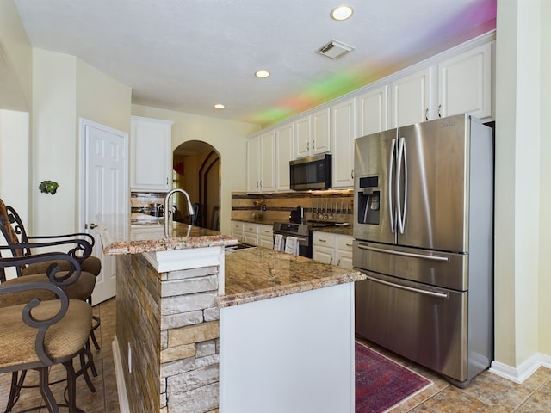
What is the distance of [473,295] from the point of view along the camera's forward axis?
6.43 feet

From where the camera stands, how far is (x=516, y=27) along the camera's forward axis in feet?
6.46

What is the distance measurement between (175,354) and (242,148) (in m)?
4.91

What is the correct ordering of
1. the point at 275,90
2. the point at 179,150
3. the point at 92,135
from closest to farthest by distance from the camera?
the point at 92,135 → the point at 275,90 → the point at 179,150

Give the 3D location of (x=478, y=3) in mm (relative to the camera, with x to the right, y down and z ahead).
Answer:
(1512, -1512, 2230)

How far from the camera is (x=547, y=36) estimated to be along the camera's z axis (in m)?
2.16

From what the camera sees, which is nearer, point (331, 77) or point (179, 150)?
point (331, 77)

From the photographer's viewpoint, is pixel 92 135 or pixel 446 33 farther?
pixel 92 135

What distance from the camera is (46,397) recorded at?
1091 millimetres

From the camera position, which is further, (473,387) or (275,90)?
(275,90)

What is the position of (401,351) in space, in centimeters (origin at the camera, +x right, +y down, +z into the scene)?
(95, 109, 225)

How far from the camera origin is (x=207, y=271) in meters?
0.93

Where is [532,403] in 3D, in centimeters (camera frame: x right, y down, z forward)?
(152, 117, 177)

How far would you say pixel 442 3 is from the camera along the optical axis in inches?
87.2

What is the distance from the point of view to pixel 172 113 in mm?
4848

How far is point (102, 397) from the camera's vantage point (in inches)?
72.8

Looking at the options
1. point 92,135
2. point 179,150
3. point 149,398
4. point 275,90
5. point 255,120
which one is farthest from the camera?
point 179,150

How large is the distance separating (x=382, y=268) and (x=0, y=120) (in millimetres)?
3687

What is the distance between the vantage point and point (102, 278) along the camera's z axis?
3.47 metres

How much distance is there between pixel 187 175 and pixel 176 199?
86cm

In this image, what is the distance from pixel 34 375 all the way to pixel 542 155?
3.97 metres

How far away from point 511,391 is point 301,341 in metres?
1.72

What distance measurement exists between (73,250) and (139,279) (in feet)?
2.67
